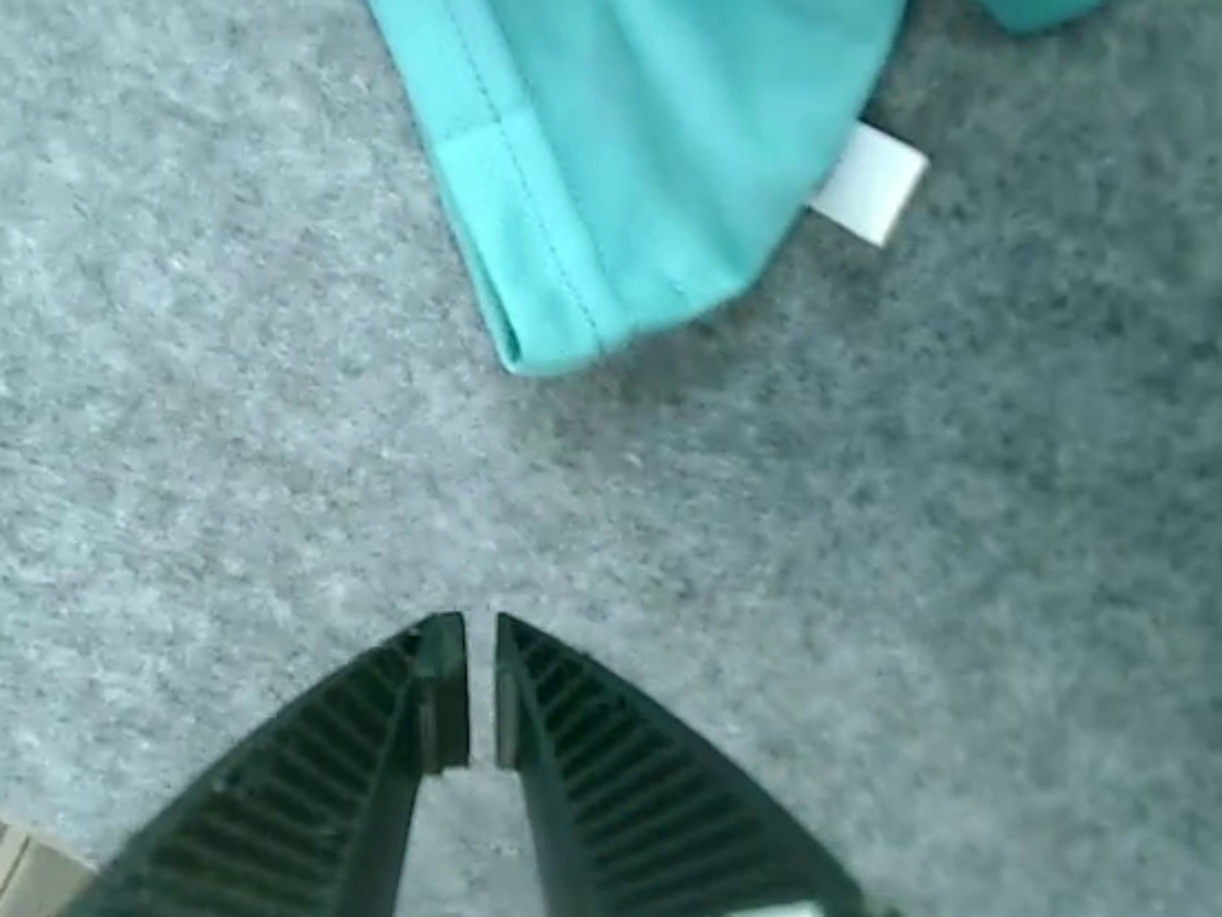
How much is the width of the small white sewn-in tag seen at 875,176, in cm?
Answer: roughly 1.2 cm
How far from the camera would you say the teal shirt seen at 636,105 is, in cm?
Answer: Looks like 15.0 cm.
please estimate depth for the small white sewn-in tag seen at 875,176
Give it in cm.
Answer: Close to 14.5 cm.
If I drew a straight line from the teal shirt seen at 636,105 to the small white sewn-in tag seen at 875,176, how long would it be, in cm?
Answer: I'd say 3.7 cm.
